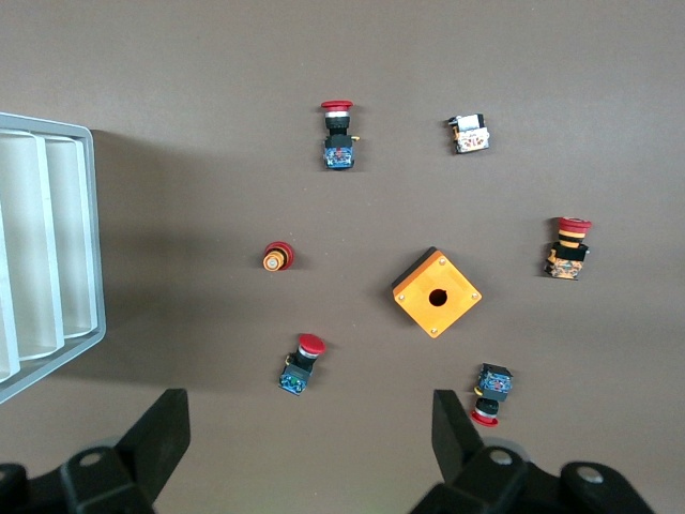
What distance is point [521, 210] from the camera at? I need it in centimeters.

52.7 cm

is the camera less than 20 cm away from point [237, 383]
Reply YES or NO.

NO

Is point [463, 330] or point [17, 326] the nearer one?

point [17, 326]

please estimate depth for point [504, 408]
I need it in centimeters.

58.8 cm

Quick one: depth of point [624, 94]? I need it in centimeters.

49.3 cm

